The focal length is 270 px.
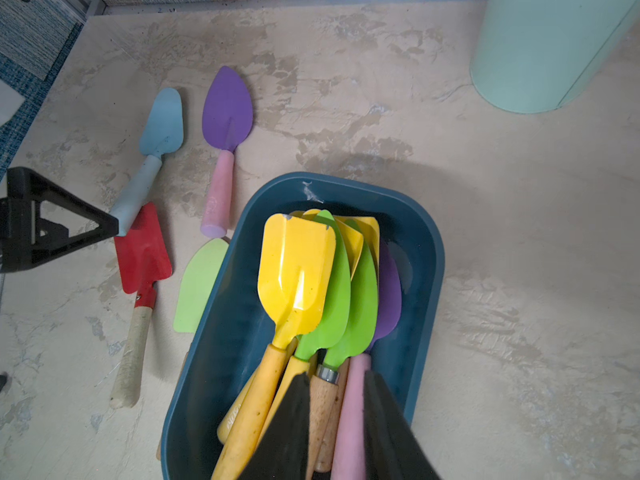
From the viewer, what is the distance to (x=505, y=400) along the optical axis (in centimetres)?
20.4

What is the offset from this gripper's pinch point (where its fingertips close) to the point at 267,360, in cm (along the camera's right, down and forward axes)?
(-4.7, 4.0, 12.4)

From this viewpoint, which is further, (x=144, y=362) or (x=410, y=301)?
(x=144, y=362)

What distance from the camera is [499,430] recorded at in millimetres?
201

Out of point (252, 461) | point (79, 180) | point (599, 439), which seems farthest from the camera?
point (79, 180)

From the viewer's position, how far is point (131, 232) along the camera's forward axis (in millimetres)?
338

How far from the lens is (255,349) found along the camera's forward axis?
269mm

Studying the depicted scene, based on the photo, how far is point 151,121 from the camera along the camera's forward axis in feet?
1.26

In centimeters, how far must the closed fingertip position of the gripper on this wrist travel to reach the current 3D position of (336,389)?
12.6

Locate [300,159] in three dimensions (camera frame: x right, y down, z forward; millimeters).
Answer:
(-22, -87, 313)

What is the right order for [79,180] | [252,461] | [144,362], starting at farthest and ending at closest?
[79,180] > [144,362] > [252,461]

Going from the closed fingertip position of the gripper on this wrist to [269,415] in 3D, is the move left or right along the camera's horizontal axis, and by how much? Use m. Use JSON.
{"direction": "left", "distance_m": 0.043}

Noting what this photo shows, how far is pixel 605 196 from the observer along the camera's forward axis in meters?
0.21

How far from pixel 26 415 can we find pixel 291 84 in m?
0.49

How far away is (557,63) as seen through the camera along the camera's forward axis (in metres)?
0.20

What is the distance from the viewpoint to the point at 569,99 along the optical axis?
0.771 ft

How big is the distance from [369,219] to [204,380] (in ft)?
0.60

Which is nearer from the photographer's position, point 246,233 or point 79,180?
point 246,233

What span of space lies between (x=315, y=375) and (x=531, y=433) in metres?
0.17

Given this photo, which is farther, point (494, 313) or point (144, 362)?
point (144, 362)

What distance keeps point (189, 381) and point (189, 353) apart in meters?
0.02

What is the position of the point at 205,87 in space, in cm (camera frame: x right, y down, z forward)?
(-16.1, -20.1, 39.0)

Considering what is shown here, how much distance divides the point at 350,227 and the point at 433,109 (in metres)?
0.17

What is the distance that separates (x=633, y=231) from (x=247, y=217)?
1.040ft

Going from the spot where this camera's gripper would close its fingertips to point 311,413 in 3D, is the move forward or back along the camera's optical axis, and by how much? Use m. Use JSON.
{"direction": "forward", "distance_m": 0.104}

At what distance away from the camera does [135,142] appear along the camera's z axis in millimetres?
404

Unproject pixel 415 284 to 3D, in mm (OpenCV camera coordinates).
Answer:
(86, 37, 237)
